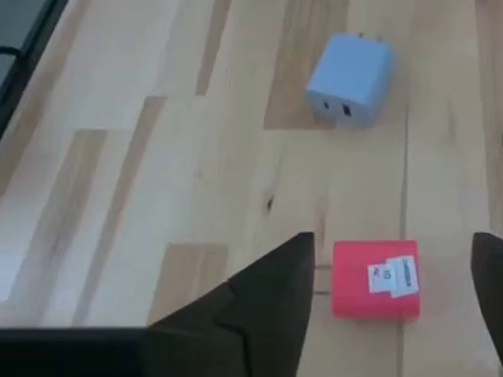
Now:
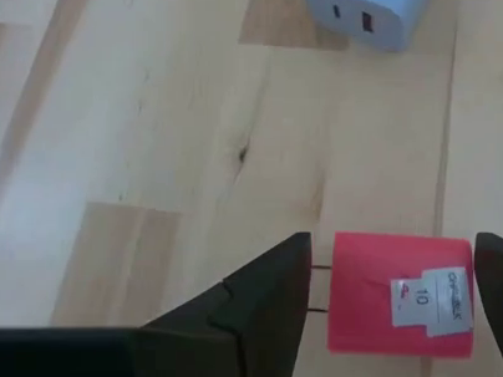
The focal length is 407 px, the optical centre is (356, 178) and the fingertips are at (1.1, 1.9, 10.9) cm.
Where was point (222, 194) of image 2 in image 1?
[257, 231]
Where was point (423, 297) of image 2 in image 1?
[388, 274]
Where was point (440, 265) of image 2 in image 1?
[397, 255]
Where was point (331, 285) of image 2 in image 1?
[332, 275]
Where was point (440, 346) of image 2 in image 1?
[400, 303]
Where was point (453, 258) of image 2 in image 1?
[406, 250]
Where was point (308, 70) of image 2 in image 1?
[310, 144]
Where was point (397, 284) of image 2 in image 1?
[371, 268]
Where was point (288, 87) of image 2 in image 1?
[297, 156]
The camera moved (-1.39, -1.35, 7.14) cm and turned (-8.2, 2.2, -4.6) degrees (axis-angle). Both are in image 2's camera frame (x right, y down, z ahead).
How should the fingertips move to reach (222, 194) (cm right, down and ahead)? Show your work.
In image 1: (257, 231)
Lens distortion: small
Corrected for the turn = (257, 231) rotated by (8.2, -2.2, 4.6) degrees = (239, 164)
Shift in y = 164 - 194 = -30 px
Pixels from centre = 164 - 178 = -14 px
Depth = (focal length * move down - pixels from centre * move ahead) / shift = (407 * (-1.35) - (-14) * 7.14) / (-30) = (-549.45 - (-99.96)) / (-30) = -449.49 / (-30) = 15.0 cm
Right of the camera = (x - centre x) * depth / focal length = (222 - 356) * 15.0 / 407 = -4.9 cm
Down from the camera = (y - centre y) * depth / focal length = (194 - 178) * 15.0 / 407 = 0.6 cm
Offset = (right, down, depth) - fingertips = (-4.9, 0.6, 15.0) - (1.1, 1.9, 10.9) = (-6.0, -1.3, 4.1) cm
Between the fingers? no
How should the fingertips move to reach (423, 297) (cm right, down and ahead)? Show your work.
In image 1: (388, 274)
Lens distortion: small
Corrected for the turn = (388, 274) rotated by (8.2, -2.2, 4.6) degrees = (366, 216)
Shift in y = 216 - 297 = -81 px
Pixels from centre = 216 - 178 = 38 px
Depth = (focal length * move down - pixels from centre * move ahead) / shift = (407 * (-1.35) - 38 * 7.14) / (-81) = (-549.45 - 271.32) / (-81) = -820.77 / (-81) = 10.1 cm
Right of the camera = (x - centre x) * depth / focal length = (423 - 356) * 10.1 / 407 = 1.7 cm
Down from the camera = (y - centre y) * depth / focal length = (297 - 178) * 10.1 / 407 = 3.0 cm
Offset = (right, down, depth) - fingertips = (1.7, 3.0, 10.1) - (1.1, 1.9, 10.9) = (0.6, 1.1, -0.8) cm
Between the fingers? yes
